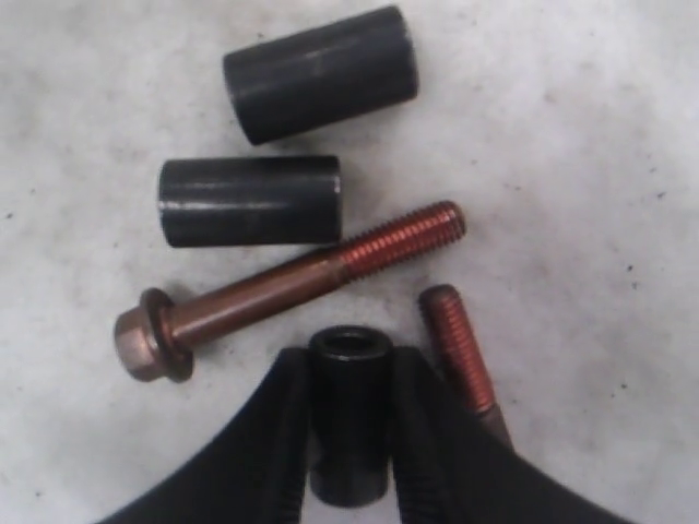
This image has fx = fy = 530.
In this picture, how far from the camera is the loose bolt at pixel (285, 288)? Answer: 11 cm
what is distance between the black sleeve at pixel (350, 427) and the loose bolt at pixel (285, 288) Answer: 3 cm
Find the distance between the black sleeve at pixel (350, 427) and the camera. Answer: 11 cm
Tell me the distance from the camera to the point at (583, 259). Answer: 12 cm
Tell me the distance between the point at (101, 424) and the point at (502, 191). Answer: 10 cm
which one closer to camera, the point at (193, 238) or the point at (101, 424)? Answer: the point at (193, 238)
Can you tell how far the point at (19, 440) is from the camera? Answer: 12 cm
